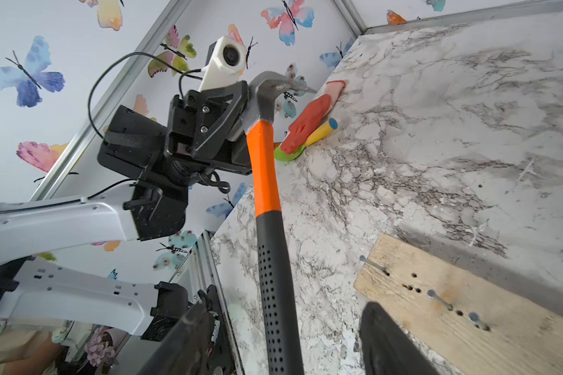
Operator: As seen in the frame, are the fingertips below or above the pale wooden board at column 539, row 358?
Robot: above
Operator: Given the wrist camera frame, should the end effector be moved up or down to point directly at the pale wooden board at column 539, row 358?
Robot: down
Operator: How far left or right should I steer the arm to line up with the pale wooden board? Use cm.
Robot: right by 20.4 cm
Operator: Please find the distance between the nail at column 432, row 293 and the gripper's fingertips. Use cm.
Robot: around 24.6 cm
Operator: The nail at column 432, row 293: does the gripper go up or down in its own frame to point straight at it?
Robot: down
